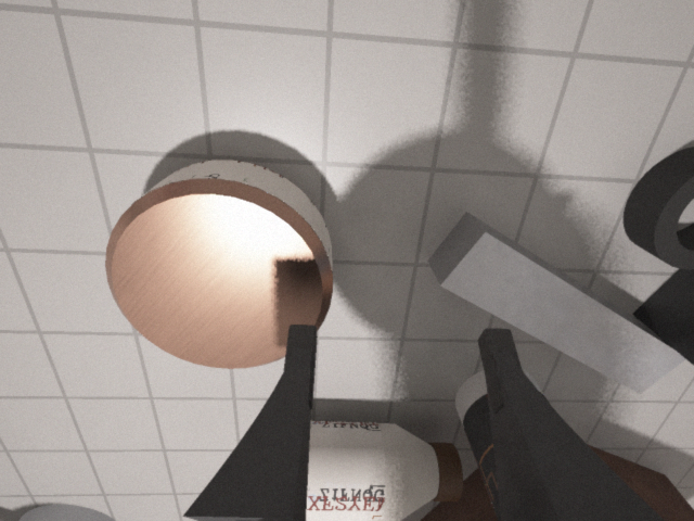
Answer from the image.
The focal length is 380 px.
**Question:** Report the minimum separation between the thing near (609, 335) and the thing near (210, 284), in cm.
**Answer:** 5 cm

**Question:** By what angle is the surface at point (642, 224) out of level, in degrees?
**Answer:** 90 degrees

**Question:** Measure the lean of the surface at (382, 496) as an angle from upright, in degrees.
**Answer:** 62 degrees

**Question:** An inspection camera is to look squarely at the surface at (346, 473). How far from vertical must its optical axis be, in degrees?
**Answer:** 52 degrees

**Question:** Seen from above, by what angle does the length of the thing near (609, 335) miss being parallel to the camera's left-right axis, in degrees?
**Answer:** 32 degrees

